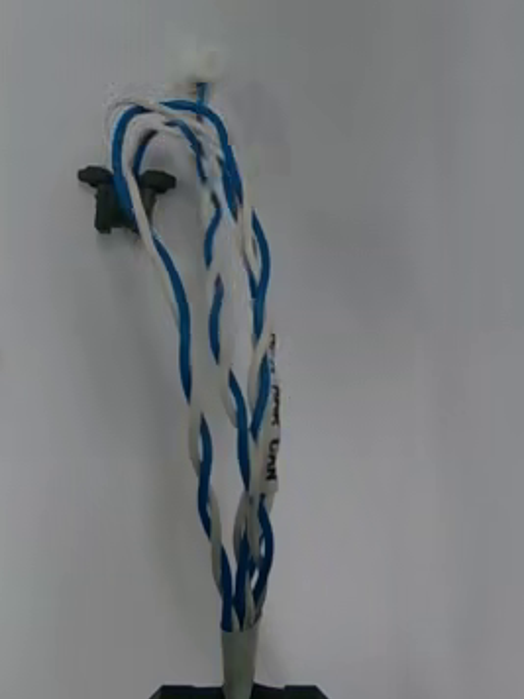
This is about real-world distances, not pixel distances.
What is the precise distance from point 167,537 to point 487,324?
6.9cm

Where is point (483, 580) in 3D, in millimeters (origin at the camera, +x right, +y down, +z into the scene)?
(41, 43, 146)

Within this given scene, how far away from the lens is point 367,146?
0.123 meters

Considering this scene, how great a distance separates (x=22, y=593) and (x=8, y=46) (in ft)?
0.324

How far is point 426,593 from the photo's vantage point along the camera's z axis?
5.79 inches

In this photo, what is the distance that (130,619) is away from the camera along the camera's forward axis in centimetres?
14.9

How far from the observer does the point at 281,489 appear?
141 mm

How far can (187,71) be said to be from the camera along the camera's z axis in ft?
0.392

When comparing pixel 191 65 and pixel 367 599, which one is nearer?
pixel 191 65

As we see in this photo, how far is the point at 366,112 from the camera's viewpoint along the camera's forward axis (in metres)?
0.121

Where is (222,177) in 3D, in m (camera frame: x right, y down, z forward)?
(-0.006, -0.028, 0.124)

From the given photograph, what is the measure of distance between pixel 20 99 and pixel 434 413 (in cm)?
8.6

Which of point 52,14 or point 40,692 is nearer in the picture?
point 52,14

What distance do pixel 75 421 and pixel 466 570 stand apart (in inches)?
3.02

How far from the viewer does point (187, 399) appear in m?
0.136

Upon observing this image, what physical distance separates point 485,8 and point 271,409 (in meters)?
0.073

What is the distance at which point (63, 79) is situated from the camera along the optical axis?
0.393ft

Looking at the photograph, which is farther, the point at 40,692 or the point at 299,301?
the point at 40,692

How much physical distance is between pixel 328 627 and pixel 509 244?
0.258 feet

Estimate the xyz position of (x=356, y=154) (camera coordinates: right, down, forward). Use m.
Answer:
(0.015, -0.031, 0.123)

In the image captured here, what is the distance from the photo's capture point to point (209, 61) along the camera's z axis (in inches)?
4.69
